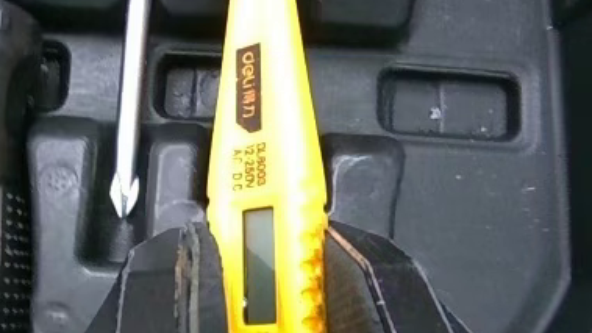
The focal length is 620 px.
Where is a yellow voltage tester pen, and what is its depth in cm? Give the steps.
Position in the image: (264, 171)
Opposite edges: (210, 220), (325, 215)
Apparent size = √((325 - 210)² + (220 - 215)²) = 115 px
Real size ≈ 1.8 cm
Depth = focal length · real size / apparent size = 620 · 1.8 / 115 = 9.7 cm
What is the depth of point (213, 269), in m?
0.078
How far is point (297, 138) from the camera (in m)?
0.096
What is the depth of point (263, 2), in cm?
10.4
